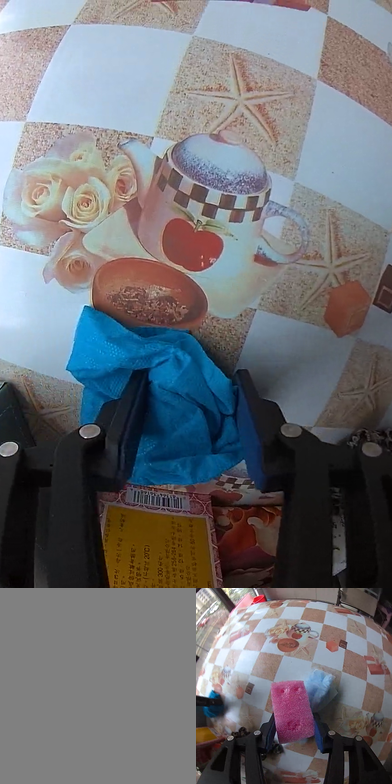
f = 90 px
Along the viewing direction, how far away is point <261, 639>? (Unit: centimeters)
21 centimetres
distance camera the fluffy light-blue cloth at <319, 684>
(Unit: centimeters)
14 centimetres
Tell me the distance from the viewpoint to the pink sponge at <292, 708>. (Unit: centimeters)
10 centimetres
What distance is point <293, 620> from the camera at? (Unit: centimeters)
21 centimetres
